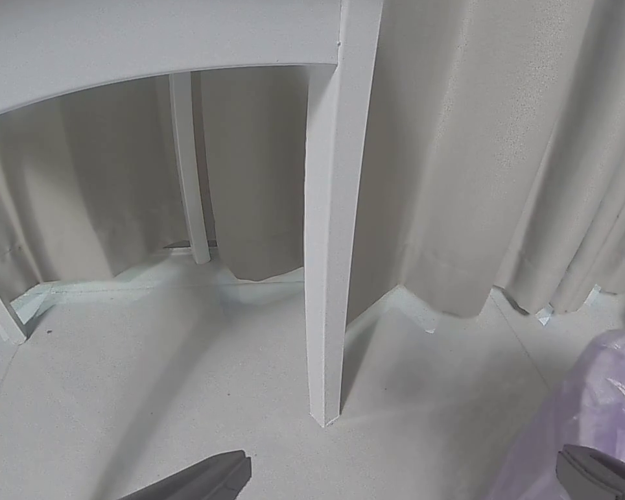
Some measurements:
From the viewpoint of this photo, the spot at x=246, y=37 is 0.126 meters away.
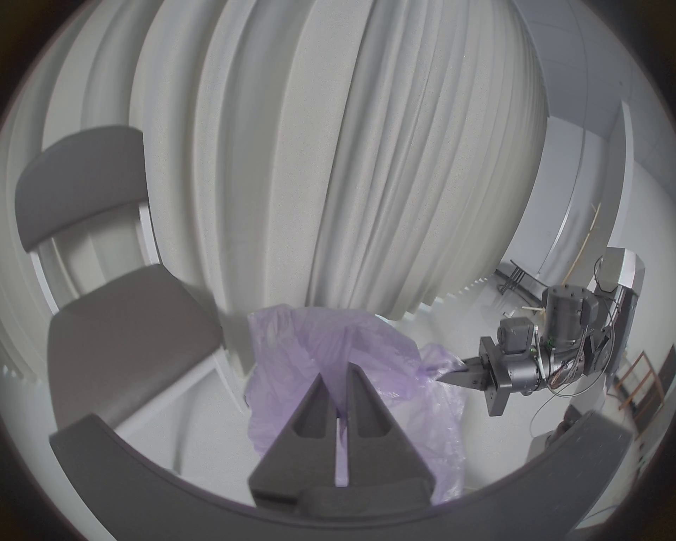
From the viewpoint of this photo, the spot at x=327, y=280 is 0.591 meters away.
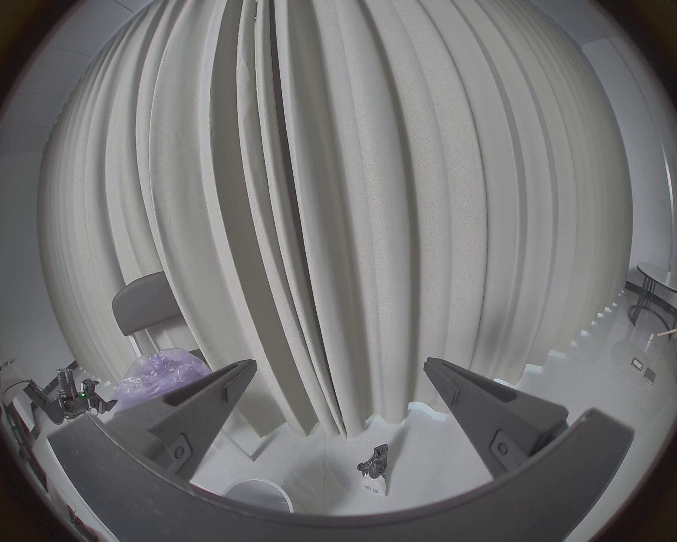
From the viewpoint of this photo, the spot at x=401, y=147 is 0.380 meters away.
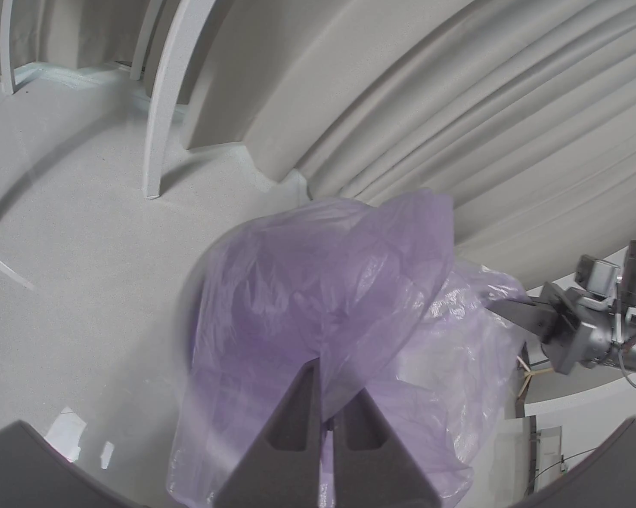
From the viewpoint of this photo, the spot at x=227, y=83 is 0.304 meters away.
